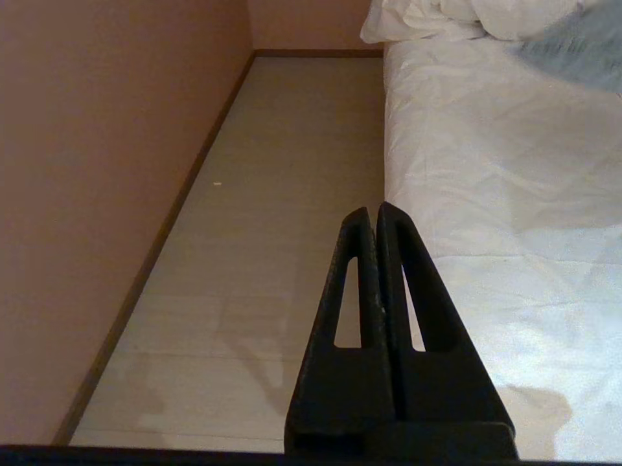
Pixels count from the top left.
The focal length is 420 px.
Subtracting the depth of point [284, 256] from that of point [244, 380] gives -282 millimeters.
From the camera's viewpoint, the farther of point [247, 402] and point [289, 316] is point [289, 316].
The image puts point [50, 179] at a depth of 924 millimeters.
